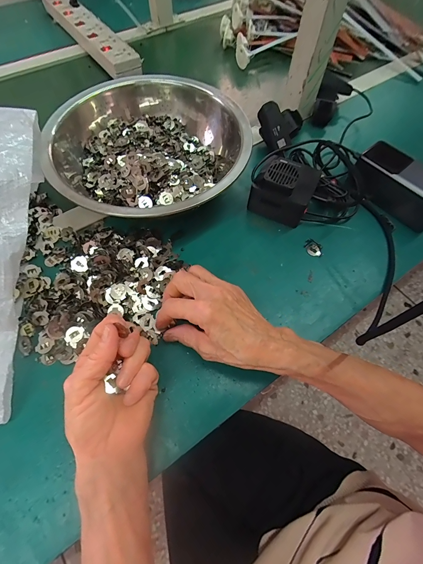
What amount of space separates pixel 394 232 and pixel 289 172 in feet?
0.554

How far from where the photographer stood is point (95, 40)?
533 millimetres

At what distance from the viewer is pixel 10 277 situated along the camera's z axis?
0.827 ft

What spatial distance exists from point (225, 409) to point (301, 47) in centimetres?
50.9

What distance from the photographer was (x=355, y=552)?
0.266m

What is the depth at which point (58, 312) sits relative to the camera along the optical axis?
0.964ft

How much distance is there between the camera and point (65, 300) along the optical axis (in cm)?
30.4

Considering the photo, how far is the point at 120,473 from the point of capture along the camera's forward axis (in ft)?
0.685

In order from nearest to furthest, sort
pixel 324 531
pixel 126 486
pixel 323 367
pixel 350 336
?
pixel 126 486
pixel 323 367
pixel 324 531
pixel 350 336

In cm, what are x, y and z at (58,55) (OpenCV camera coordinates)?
(-33.2, -49.0, 58.3)

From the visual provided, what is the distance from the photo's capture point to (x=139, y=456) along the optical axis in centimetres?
22.4

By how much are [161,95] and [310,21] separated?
0.230 m

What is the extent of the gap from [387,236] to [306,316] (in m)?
0.175

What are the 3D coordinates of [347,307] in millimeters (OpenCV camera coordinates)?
(163, 31, 321)

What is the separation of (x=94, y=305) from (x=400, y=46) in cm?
86.2

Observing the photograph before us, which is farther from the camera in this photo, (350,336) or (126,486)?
(350,336)

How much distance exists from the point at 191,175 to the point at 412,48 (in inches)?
25.86

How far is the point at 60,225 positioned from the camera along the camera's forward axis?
36.2 centimetres

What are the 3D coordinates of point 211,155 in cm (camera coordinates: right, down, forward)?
(0.0, -19.1, 40.6)

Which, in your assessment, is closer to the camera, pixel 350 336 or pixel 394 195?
pixel 394 195

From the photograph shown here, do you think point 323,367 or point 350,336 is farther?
point 350,336

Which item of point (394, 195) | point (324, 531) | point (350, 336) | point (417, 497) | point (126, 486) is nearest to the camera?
point (126, 486)

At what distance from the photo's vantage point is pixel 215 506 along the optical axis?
0.363 meters
